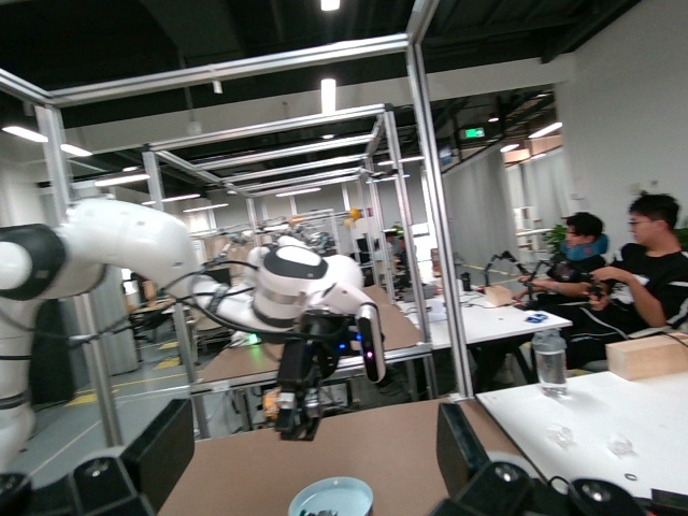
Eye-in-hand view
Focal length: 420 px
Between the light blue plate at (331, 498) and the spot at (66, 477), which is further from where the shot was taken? light blue plate at (331, 498)
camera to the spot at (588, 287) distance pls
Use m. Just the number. 2.446
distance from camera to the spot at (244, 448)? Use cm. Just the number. 127.5
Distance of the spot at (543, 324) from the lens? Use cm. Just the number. 208.7
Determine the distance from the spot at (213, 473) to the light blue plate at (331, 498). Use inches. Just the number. 16.2
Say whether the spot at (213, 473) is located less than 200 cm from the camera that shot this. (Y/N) Y
